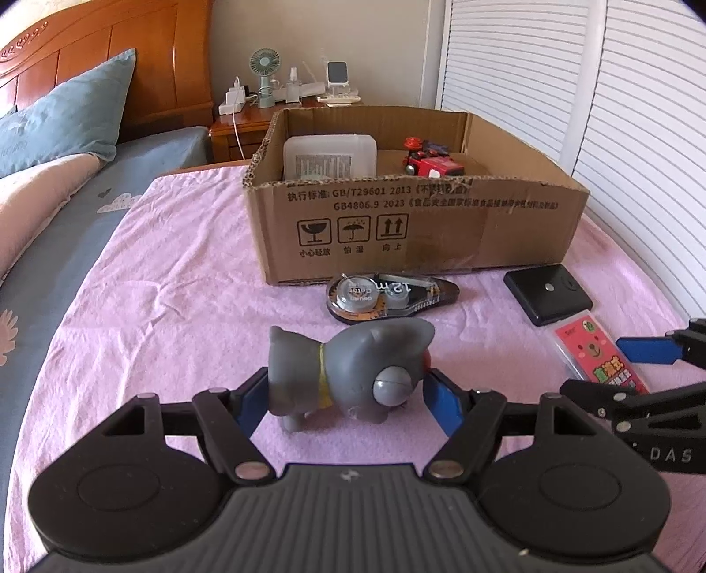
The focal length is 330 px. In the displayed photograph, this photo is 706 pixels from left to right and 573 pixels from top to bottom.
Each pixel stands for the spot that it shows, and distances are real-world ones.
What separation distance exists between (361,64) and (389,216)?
115.4 centimetres

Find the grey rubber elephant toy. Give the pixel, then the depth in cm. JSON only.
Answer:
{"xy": [348, 375], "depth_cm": 12.1}

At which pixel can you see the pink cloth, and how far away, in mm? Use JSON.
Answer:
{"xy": [176, 308], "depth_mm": 206}

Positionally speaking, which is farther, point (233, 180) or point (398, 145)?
point (398, 145)

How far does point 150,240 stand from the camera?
0.266 m

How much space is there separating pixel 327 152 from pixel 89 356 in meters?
0.250

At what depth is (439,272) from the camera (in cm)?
23.4

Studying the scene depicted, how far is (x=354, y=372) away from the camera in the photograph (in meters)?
0.120

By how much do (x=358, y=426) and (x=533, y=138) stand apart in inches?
31.96

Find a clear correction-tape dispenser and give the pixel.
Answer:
[391,295]

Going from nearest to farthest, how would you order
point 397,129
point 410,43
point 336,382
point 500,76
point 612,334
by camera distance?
point 336,382 < point 612,334 < point 397,129 < point 500,76 < point 410,43

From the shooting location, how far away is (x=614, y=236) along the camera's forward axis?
0.445 meters

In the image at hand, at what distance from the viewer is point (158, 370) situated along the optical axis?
17.0 cm

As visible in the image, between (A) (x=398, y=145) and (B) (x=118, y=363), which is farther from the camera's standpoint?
(A) (x=398, y=145)

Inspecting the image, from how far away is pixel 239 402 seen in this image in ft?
0.333

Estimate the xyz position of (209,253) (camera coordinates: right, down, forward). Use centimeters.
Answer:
(-11.5, -3.5, 25.1)

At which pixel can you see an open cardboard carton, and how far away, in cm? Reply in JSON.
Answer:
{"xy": [414, 220], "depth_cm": 19.8}

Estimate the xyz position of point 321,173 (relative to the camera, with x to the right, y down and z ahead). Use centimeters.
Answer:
(-2.5, -10.9, 27.6)

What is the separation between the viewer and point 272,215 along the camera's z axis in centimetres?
18.3

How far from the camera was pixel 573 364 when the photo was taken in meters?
0.170

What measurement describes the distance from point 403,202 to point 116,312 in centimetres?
21.6
